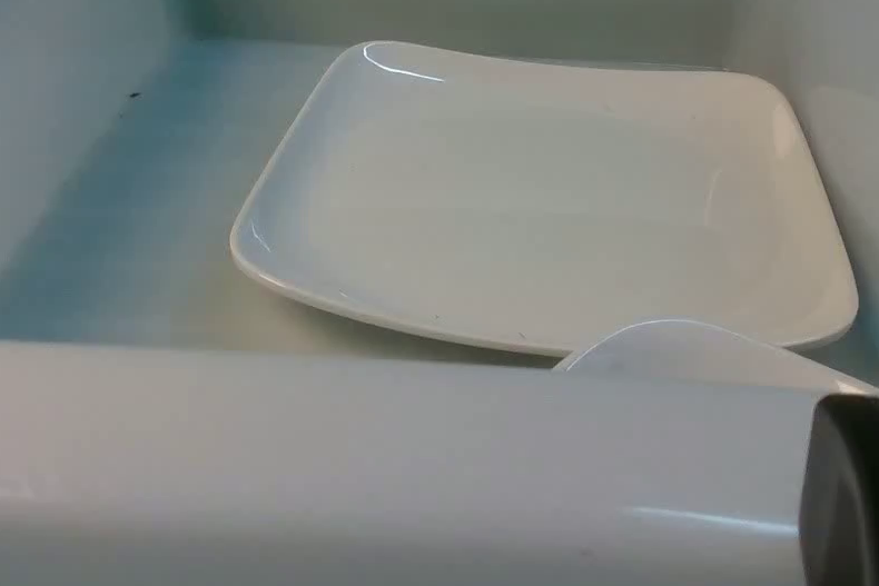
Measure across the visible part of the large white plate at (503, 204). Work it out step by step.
Real span: about 24.5 cm
Edge pixels: (259, 179), (836, 232)
Apparent span = sqrt((836 - 259)^2 + (232 - 179)^2) = 579 px
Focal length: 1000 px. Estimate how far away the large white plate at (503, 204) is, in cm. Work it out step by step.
Distance from the camera = focal length * real span / apparent span = 1000 * 24.5 / 579 = 42.3 cm
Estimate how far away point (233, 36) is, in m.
0.58
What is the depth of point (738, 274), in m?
0.41
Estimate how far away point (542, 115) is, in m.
0.52
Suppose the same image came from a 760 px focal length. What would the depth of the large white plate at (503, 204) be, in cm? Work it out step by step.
Distance from the camera = focal length * real span / apparent span = 760 * 24.5 / 579 = 32.2 cm
